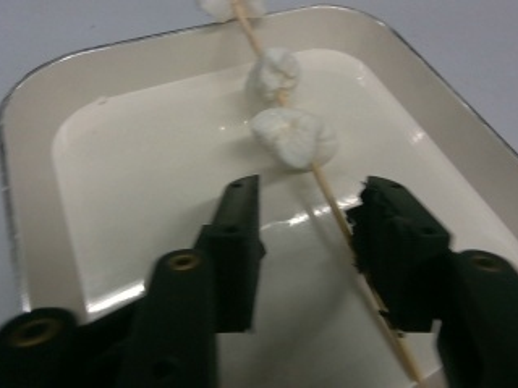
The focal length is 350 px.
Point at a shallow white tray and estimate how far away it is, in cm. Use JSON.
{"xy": [128, 144], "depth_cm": 12.8}
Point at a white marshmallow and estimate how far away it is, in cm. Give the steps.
Pixel: (275, 70)
Edge pixels: (253, 69), (290, 93)
Size in pixels = √((290 − 253)² + (93 − 69)²) = 44 px
Physical size ≈ 1.5 cm
Depth = focal length × physical size / size in pixels = 350 × 1.5 / 44 = 11.9 cm
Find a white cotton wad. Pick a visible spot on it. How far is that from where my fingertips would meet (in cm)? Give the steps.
Where the fingertips would meet: at (309, 217), depth ≈ 11.4 cm
White cotton wad: at (293, 133), depth ≈ 10.8 cm
Forward = object depth − fingertip depth = 10.8 − 11.4 = -0.6 cm
Right of the fingertips ≈ -0.5 cm
Down from the fingertips ≈ -2.6 cm
Distance = √(forward² + right² + down²) = √((-0.6)² + (-0.5)² + (-2.6)²) = 2.7 cm
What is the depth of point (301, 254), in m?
0.112
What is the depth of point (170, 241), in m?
0.111
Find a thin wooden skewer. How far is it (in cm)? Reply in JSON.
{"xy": [397, 343], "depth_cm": 9.9}
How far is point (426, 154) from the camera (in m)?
0.138
